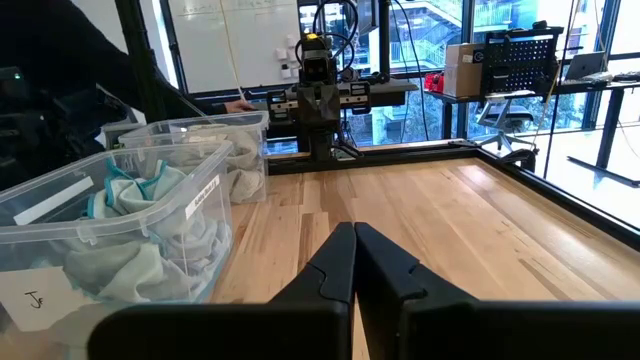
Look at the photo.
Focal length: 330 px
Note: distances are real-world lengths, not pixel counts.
dist the point at (532, 295) to the point at (57, 249) = 16.9 inches
the point at (386, 21) camera range = 57.0 inches
depth at the point at (229, 17) = 128.1 inches
depth of the point at (604, 215) = 17.3 inches
closer: the point at (532, 295) or the point at (257, 35) = the point at (532, 295)
the point at (146, 173) camera range = 17.5 inches
the point at (57, 249) distance from lens = 9.5 inches
the point at (257, 35) to the point at (386, 21) dist = 89.9 inches
